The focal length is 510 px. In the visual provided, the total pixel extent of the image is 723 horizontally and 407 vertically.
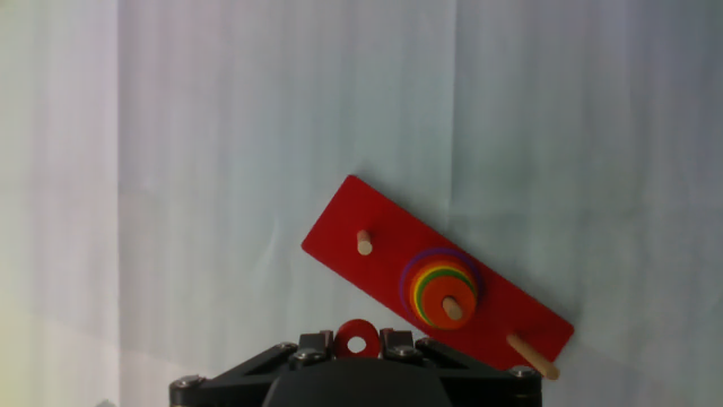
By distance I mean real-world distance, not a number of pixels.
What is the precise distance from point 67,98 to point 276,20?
0.14 metres

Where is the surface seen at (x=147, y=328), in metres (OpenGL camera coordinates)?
(-0.143, -0.085, -0.337)

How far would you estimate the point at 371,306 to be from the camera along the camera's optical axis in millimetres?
340

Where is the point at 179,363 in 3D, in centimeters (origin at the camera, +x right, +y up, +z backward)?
(-12.3, -10.9, -33.9)

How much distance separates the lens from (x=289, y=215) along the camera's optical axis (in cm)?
33.6

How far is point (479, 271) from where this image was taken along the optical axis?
1.091 ft

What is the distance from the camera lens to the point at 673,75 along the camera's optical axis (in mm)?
338

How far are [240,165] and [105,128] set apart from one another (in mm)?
89

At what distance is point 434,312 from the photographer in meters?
0.29

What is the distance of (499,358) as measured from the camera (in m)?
0.34

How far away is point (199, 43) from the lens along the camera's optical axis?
1.087 ft

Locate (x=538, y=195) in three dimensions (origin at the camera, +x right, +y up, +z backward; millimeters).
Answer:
(115, 3, -339)

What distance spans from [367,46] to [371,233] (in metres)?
0.12

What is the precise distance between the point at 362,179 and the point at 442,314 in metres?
0.10

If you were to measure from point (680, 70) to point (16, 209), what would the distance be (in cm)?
44.4

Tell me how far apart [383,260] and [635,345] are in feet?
0.59

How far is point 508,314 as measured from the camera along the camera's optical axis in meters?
0.33

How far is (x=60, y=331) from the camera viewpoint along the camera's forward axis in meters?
0.34
